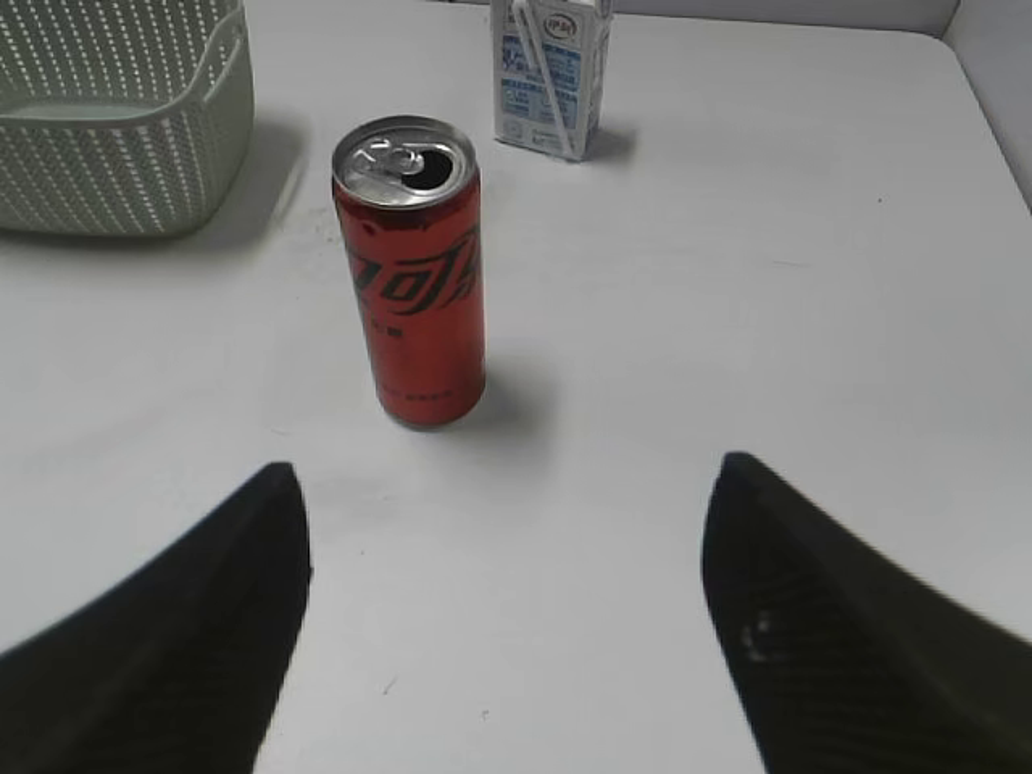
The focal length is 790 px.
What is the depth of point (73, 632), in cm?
7.5
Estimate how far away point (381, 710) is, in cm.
29.1
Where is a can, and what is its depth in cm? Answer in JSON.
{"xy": [407, 173], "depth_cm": 27.9}
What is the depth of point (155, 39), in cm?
51.0
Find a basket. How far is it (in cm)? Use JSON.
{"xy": [126, 95], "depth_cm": 54.0}
